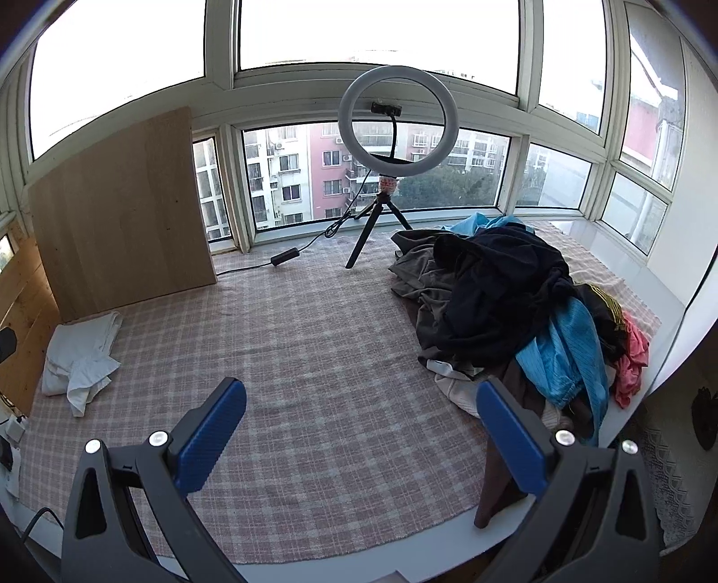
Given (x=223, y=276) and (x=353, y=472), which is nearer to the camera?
(x=353, y=472)

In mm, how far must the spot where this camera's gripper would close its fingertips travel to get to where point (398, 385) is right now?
282

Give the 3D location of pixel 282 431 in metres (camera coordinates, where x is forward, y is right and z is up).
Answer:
(0.333, -0.105, -0.178)

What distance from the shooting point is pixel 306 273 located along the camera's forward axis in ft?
1.951

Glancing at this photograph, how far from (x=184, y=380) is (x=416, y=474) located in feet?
1.240

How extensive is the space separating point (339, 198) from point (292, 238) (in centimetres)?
16.4

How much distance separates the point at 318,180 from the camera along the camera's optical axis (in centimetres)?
66.7

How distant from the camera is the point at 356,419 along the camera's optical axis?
35.0cm

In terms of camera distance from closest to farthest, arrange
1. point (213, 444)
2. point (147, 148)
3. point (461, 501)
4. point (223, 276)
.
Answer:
point (213, 444), point (461, 501), point (147, 148), point (223, 276)

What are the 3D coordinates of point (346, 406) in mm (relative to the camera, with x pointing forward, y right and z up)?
(366, -21, -149)

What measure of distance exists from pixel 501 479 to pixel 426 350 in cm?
22.0

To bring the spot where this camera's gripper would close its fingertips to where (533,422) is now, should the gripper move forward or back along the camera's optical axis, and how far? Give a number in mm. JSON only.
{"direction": "back", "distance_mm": 57}

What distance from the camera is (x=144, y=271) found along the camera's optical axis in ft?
1.637

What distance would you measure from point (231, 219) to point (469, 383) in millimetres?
618

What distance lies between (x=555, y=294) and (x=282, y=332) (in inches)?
16.90

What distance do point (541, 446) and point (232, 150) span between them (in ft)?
2.169

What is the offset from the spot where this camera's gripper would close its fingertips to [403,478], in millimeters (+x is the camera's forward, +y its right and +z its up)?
(157, 50, -184)

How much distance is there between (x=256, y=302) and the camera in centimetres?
52.2

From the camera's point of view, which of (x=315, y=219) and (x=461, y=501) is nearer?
(x=461, y=501)

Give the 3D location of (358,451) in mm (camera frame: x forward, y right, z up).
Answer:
(316, -3, -195)

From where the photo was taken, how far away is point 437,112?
0.546 meters

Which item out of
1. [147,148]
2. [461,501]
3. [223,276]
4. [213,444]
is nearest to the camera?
[213,444]

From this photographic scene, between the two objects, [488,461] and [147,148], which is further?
[147,148]

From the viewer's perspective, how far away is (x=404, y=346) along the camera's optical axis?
0.446 m

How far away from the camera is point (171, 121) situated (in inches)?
14.47

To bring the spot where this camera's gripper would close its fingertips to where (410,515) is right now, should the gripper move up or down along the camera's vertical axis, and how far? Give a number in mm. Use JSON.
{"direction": "down", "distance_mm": 217}

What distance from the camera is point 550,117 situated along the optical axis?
63.7cm
